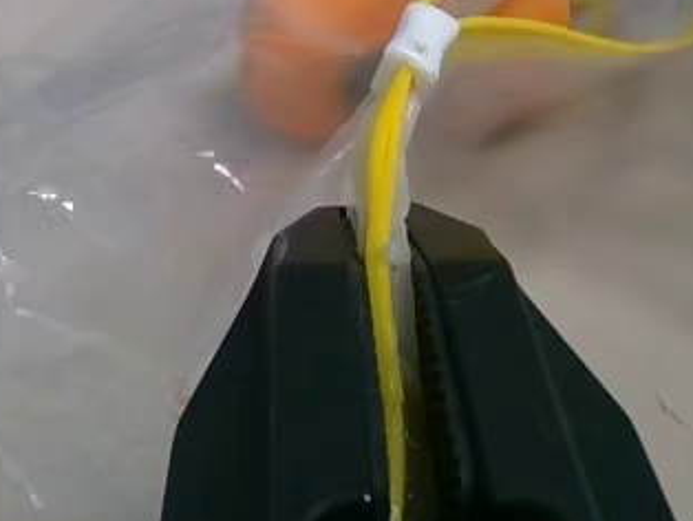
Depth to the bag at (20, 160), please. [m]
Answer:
0.206 meters
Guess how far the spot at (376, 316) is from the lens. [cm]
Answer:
7.7 centimeters
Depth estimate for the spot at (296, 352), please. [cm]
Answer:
6.9 centimeters
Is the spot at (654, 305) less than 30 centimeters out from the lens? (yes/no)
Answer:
yes
